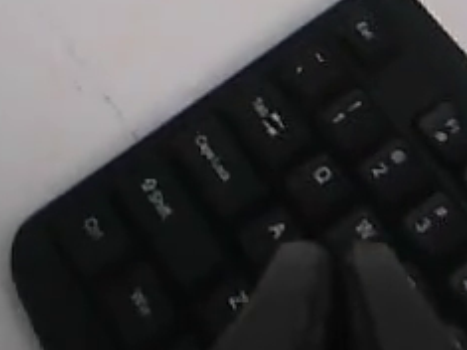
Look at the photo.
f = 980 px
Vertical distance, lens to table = 27.7 centimetres
